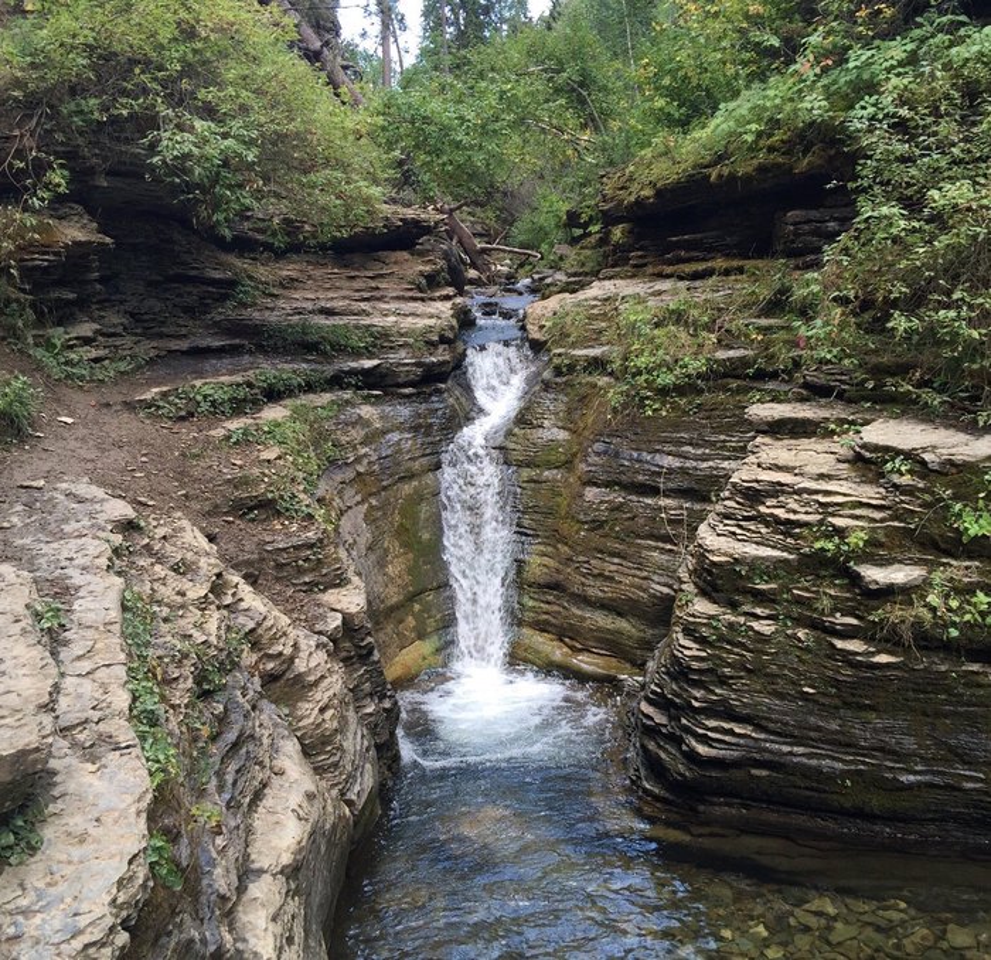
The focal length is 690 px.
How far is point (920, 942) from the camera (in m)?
5.293
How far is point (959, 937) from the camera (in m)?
5.281
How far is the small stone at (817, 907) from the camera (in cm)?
568.4
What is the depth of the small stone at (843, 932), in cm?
541.4
